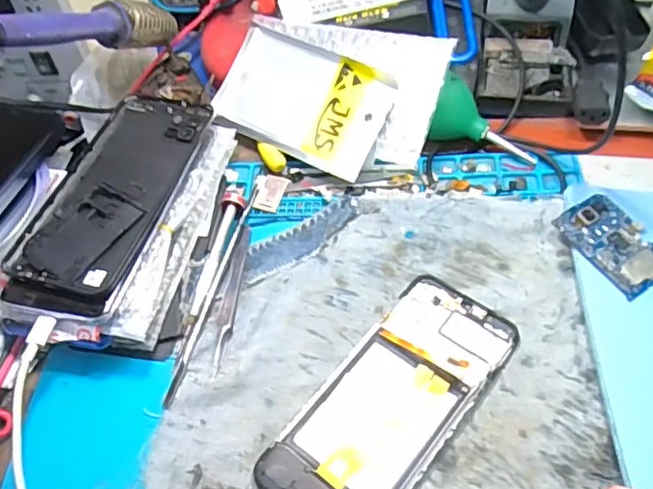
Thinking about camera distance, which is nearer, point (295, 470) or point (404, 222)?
point (295, 470)

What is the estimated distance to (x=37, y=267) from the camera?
1.168 ft

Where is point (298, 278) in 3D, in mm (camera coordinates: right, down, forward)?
(-19, 22, 388)

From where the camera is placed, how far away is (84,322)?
0.344 m

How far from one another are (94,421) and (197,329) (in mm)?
78

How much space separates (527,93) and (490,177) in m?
0.092

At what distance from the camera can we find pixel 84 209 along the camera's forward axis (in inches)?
14.89

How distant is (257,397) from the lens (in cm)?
34.2

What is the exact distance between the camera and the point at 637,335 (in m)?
0.338

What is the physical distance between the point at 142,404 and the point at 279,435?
86mm

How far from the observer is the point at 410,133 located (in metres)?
0.406

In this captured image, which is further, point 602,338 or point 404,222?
point 404,222

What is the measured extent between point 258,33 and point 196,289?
8.45 inches

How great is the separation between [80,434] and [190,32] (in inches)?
13.88

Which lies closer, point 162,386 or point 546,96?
point 162,386

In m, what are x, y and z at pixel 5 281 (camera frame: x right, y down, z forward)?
(-0.198, 0.023, 0.367)

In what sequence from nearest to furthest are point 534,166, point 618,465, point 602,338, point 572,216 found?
point 618,465 < point 602,338 < point 572,216 < point 534,166

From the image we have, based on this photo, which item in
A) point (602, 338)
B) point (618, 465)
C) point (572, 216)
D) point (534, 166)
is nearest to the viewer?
point (618, 465)

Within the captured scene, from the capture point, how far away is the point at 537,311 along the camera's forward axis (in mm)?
360

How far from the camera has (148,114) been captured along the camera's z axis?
1.424 feet

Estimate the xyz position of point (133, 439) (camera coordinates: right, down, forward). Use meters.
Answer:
(-0.109, 0.110, 0.334)

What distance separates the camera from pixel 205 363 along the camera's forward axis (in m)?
0.357

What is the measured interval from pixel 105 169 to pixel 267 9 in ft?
0.633
